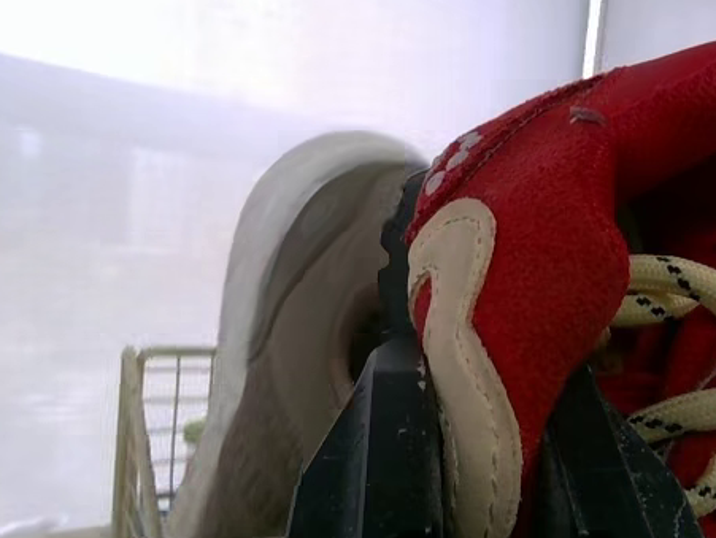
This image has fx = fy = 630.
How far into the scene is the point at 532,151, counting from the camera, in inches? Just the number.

3.0

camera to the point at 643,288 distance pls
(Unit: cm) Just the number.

8.1

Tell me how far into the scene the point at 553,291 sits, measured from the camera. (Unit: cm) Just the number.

6.5

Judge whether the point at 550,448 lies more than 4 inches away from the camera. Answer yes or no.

no

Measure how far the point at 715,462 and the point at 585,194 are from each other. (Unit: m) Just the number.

0.040

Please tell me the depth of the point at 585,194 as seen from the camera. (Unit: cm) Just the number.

6.9

